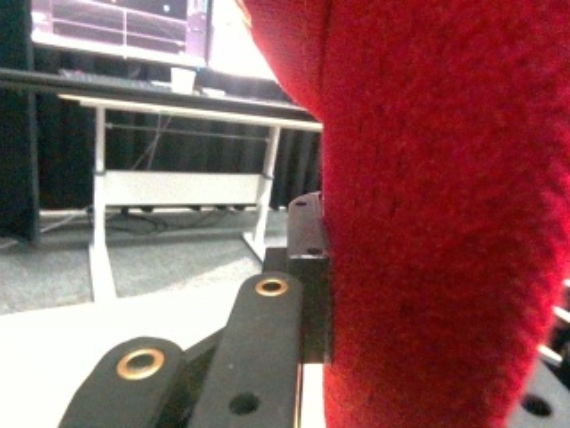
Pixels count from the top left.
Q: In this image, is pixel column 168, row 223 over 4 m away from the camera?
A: no
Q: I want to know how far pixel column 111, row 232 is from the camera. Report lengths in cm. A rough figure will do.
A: 185 cm
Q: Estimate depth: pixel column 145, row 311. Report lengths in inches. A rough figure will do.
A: 19 in
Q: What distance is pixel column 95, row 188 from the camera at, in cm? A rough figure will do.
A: 150 cm
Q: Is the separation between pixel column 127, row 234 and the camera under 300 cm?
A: yes
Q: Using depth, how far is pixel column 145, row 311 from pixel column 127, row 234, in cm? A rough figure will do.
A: 151 cm
